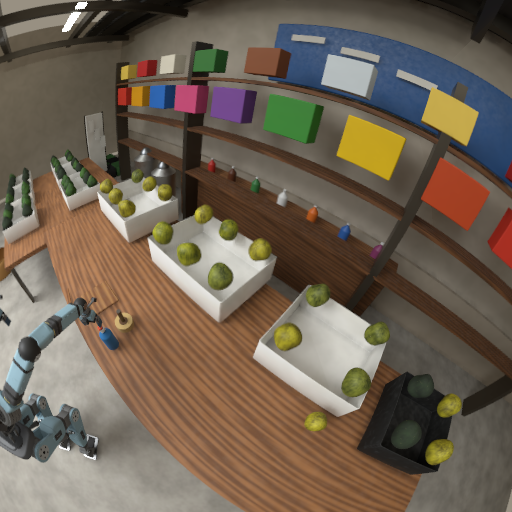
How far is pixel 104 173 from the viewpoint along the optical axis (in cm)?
316.6

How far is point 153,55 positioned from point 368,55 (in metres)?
4.422

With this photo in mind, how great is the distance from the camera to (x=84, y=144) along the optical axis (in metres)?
4.834

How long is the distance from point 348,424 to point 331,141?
270.6 cm

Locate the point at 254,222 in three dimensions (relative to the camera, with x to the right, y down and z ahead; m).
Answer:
(-0.019, -0.413, 2.772)

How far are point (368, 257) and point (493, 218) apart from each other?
1.582m

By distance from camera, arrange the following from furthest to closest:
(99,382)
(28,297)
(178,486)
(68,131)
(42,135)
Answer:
(68,131) > (42,135) > (28,297) > (99,382) > (178,486)

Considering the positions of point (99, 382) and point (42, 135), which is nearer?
point (99, 382)

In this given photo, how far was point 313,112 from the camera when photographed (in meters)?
1.477

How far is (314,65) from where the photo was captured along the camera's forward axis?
176.1cm

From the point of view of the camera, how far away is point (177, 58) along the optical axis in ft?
6.403

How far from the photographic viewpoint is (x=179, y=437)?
3.004ft

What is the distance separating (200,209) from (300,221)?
1009mm

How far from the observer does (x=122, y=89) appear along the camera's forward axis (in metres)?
2.871

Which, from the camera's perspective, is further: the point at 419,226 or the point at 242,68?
the point at 242,68

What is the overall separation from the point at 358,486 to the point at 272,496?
53.5 cm

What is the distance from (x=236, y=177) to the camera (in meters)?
3.032

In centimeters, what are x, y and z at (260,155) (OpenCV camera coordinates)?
(6.4, -142.4, 299.5)

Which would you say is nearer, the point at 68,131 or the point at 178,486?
the point at 178,486

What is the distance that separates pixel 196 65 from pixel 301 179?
1938mm

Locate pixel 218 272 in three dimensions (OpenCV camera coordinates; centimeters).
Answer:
(-22.5, 9.9, 134.7)

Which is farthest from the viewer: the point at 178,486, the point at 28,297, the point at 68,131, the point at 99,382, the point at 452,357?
the point at 68,131

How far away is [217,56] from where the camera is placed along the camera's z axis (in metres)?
1.666
